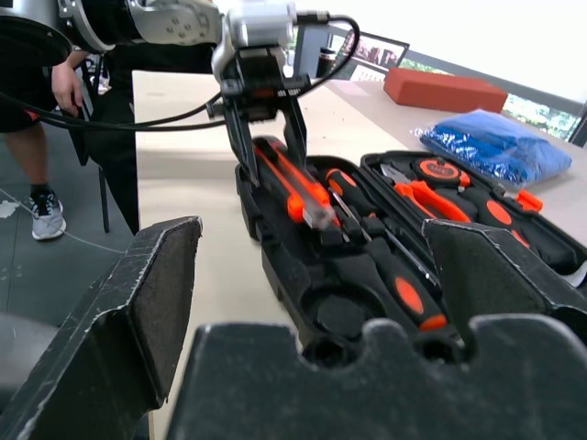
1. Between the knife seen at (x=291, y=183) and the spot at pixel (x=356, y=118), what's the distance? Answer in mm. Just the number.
381
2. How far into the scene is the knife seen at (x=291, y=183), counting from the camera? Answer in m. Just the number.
0.310
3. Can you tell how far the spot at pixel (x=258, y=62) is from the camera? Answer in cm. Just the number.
29.3
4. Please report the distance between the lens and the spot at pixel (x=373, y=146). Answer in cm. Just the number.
54.9
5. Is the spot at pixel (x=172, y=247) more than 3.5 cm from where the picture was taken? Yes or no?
Yes.
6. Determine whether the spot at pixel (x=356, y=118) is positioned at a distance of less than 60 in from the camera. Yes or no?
Yes.
